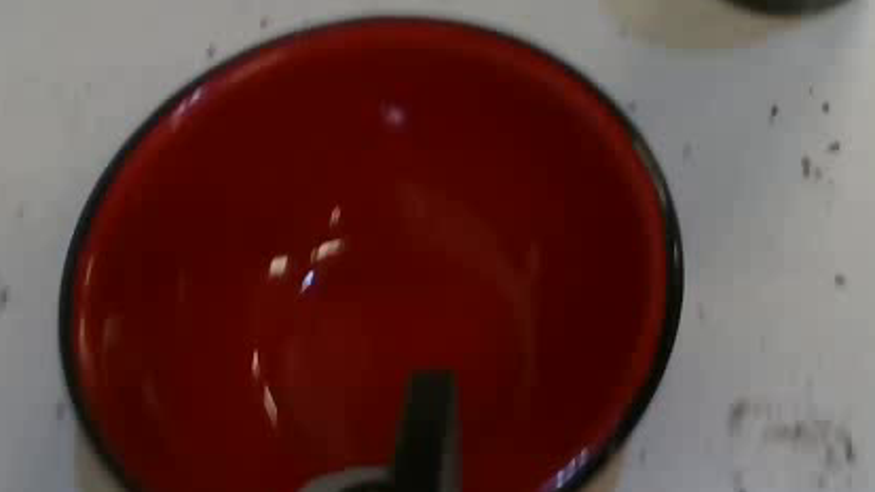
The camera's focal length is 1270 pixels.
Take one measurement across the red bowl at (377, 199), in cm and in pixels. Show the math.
True span ≈ 15.7 cm
Opposite edges: (63, 280), (680, 268)
Span in the image = √((680 − 63)² + (280 − 268)²) = 617 px
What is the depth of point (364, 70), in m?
0.36
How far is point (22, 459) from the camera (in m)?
0.36
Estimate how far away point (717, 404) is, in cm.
35.7
